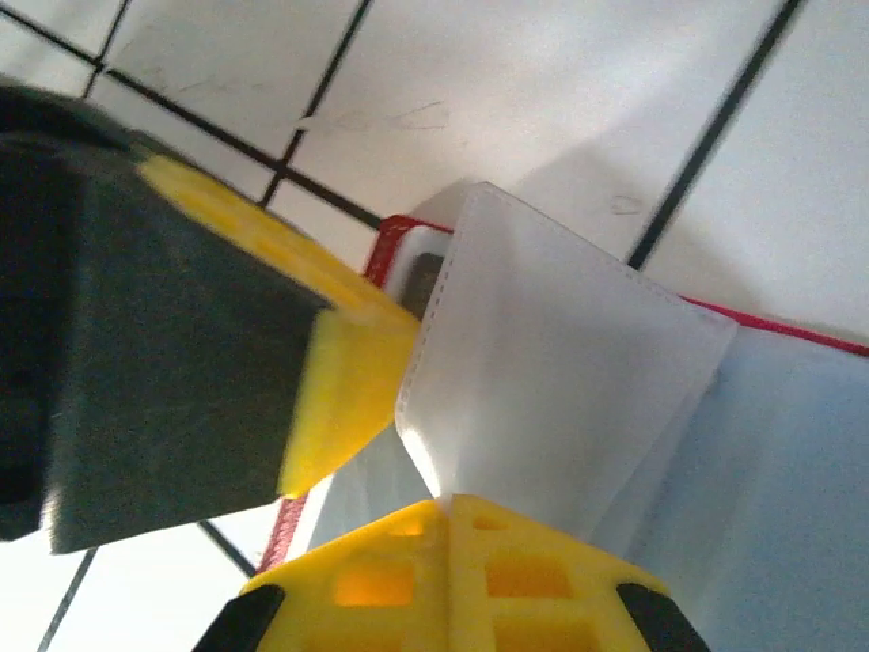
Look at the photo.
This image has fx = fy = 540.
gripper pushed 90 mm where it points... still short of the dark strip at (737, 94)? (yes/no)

no

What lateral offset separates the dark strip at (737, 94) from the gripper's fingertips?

right: 60 mm

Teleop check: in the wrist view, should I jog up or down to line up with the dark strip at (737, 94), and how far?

up: 67 mm

